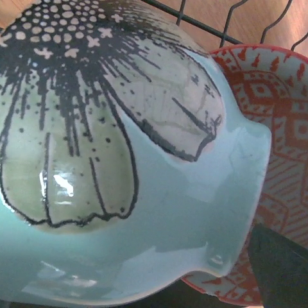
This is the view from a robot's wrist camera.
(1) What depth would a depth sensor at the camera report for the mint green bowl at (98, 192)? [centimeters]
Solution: 5.9
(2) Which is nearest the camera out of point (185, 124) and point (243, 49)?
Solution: point (185, 124)
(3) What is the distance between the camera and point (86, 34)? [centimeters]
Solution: 6.2
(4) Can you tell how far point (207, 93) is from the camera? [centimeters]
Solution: 7.5
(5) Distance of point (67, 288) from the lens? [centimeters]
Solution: 6.2
